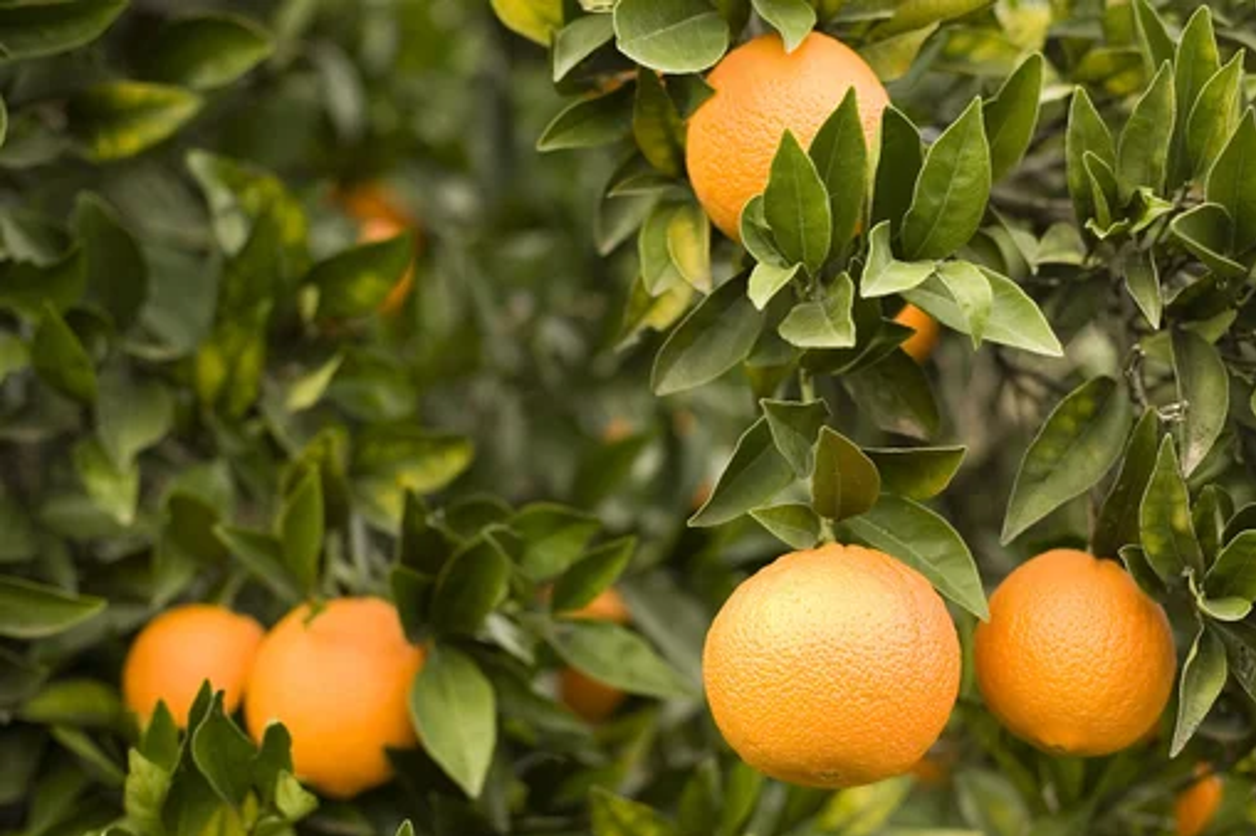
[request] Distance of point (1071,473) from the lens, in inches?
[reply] 32.0 inches
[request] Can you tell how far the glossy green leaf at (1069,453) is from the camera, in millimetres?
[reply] 818 millimetres
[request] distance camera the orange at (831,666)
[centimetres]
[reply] 74.7 centimetres
